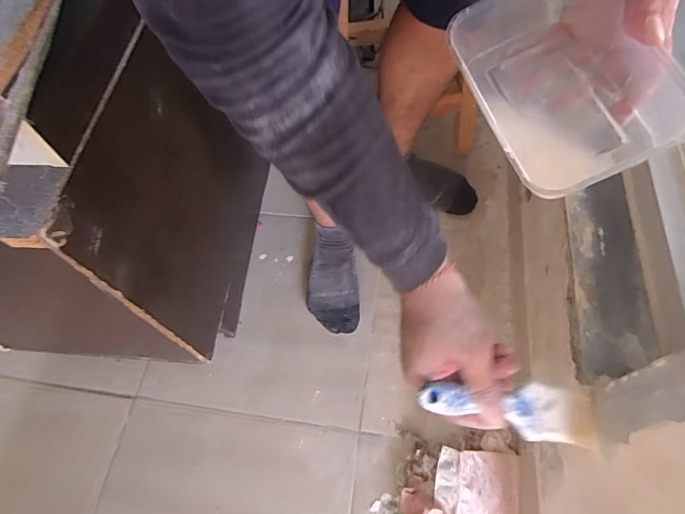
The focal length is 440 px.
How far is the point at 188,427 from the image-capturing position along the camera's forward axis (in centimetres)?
73.6

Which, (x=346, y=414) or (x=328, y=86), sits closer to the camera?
(x=328, y=86)

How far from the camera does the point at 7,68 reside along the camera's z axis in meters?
0.32

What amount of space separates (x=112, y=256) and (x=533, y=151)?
40.7 cm

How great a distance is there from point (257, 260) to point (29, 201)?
1.688ft

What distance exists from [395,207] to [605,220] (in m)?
0.34

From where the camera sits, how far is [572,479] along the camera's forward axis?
0.46 metres

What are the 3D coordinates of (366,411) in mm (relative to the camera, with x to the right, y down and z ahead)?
(39, 254, 726)

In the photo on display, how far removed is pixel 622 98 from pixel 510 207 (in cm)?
57.0

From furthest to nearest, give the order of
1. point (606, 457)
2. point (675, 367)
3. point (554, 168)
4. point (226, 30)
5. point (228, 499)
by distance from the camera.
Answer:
point (228, 499) > point (606, 457) > point (554, 168) > point (675, 367) > point (226, 30)

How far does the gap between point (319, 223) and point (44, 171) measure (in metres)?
0.45

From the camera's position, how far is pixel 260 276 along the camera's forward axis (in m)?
0.86

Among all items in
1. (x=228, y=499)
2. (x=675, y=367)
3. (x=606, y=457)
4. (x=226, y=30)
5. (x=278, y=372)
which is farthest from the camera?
(x=278, y=372)

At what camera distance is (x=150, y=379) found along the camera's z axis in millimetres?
775

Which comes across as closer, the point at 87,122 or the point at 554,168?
the point at 554,168

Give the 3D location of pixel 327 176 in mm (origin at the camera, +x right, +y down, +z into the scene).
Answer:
(-12, -60, 329)

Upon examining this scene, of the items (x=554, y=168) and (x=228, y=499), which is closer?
(x=554, y=168)

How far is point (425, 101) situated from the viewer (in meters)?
0.73

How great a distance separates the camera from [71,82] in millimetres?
381

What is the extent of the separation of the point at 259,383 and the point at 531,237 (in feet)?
1.68

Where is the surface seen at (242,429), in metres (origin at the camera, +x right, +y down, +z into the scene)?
(-0.167, 0.286, 0.727)

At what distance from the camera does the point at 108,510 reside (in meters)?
0.68

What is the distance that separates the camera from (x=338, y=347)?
31.17 inches
